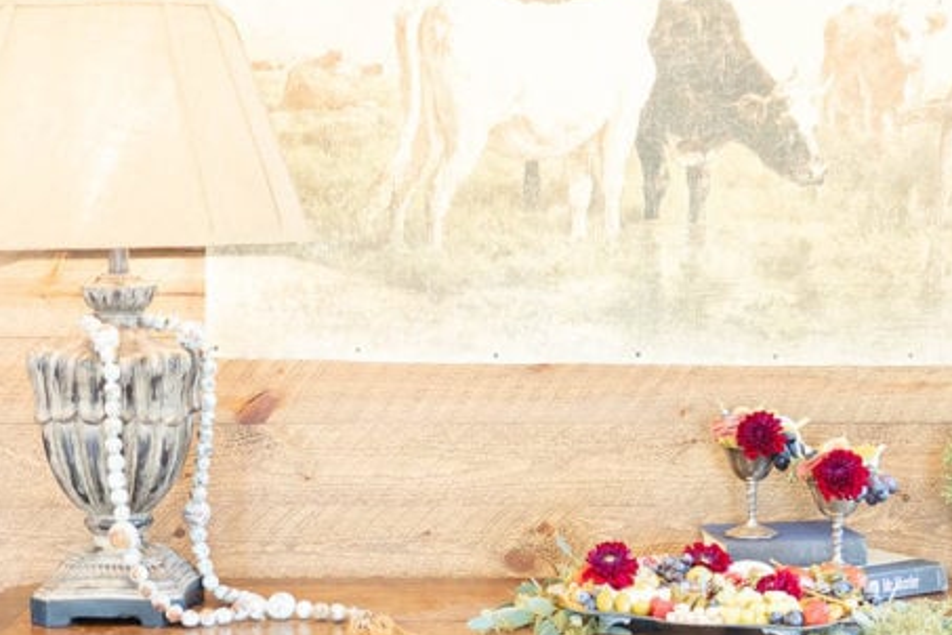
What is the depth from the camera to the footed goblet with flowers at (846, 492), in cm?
251.0
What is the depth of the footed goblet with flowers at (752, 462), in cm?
257.0
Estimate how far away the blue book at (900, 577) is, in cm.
252.5
